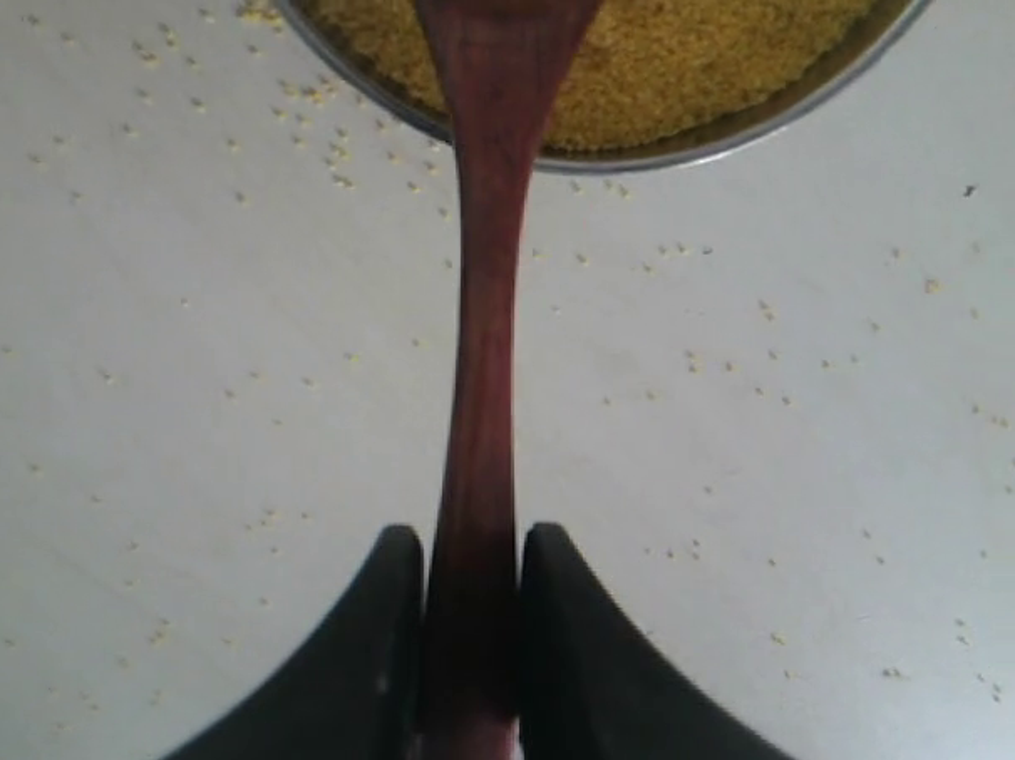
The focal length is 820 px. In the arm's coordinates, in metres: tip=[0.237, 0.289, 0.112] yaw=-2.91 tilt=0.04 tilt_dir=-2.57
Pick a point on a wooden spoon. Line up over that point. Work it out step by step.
Wooden spoon: at (503, 54)
Where the gripper would land: (471, 585)
Error right in the picture ≈ 0.003 m
Error up in the picture ≈ 0.073 m
Picture right, in the arm's axes = (cos(yaw), sin(yaw)) = (cos(-2.91), sin(-2.91)) = (-0.973, -0.230)
Picture up, in the arm's axes = (-sin(yaw), cos(yaw)) = (0.230, -0.973)
Move = error right × picture right + error up × picture up = 0.003 × (-0.973, -0.230) + 0.073 × (0.230, -0.973) = (0.014, -0.072) m
Goal = tip + move = (0.237, 0.289) + (0.014, -0.072) = (0.251, 0.217) m
Length of the move = √(0.014² + (-0.072)²) = 0.073 m
Lined up before moving (within 0.02 m)? 0.073 ≥ 0.02, so no
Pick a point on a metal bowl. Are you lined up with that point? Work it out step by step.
Metal bowl: at (886, 24)
Where the gripper would land: (471, 585)
Error right in the picture ≈ 0.074 m
Error up in the picture ≈ 0.080 m
Picture right, in the arm's axes = (cos(yaw), sin(yaw)) = (cos(-2.91), sin(-2.91)) = (-0.973, -0.230)
Picture up, in the arm's axes = (-sin(yaw), cos(yaw)) = (0.230, -0.973)
Move = error right × picture right + error up × picture up = 0.074 × (-0.973, -0.230) + 0.080 × (0.230, -0.973) = (-0.054, -0.095) m
Goal = tip + move = (0.237, 0.289) + (-0.054, -0.095) = (0.183, 0.194) m
Length of the move = √((-0.054)² + (-0.095)²) = 0.109 m
Lined up (within 0.02 m)? 0.109 ≥ 0.02, so no
